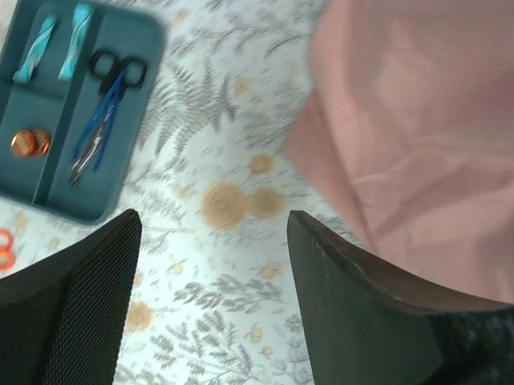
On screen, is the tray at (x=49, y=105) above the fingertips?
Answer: yes
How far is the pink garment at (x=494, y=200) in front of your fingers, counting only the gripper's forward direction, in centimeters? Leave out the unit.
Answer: 6.4
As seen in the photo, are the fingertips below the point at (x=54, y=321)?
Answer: no
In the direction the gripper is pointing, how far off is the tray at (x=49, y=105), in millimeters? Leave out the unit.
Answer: 237
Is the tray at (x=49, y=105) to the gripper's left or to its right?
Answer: left
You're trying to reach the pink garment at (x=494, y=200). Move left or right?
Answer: right
